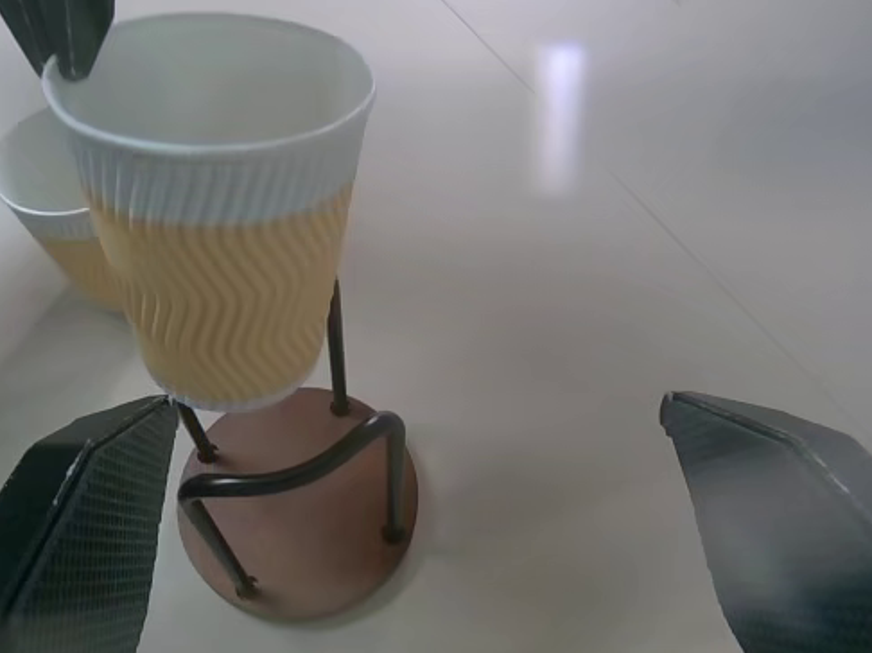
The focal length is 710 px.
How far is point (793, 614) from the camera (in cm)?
7.3
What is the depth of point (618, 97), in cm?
45.7
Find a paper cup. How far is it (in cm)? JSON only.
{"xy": [261, 87], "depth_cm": 19.1}
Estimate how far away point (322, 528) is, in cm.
29.9
